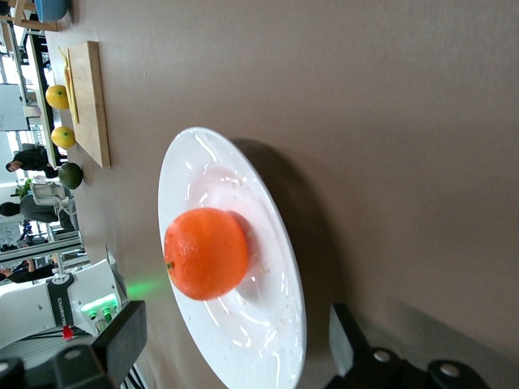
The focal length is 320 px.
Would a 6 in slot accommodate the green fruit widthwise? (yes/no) yes
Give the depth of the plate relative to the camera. 10.7 in
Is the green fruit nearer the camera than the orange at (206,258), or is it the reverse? the orange
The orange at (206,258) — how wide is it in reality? 2.6 in
